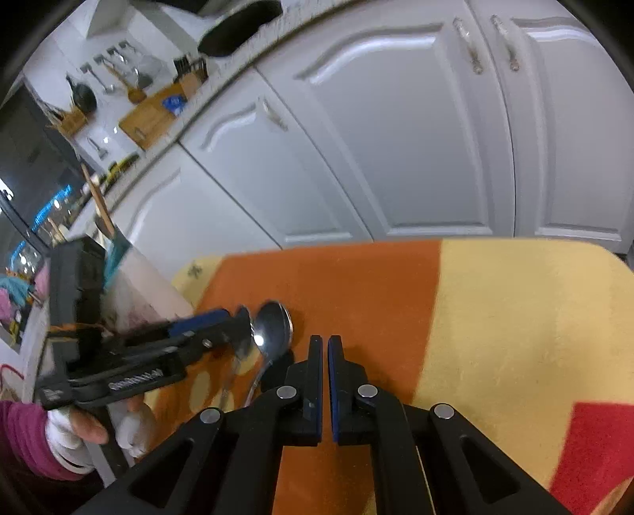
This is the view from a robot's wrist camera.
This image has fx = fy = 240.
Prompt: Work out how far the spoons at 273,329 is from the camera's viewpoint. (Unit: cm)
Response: 15.8 cm.

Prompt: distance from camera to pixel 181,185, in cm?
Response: 68.7 cm.

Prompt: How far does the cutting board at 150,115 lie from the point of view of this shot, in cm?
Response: 70.6 cm.

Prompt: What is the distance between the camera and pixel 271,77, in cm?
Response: 38.0 cm.

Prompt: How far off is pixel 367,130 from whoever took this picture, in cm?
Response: 43.9 cm.

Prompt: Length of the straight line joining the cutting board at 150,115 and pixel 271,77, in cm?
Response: 79.3 cm.

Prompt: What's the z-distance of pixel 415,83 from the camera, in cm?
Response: 30.4 cm.

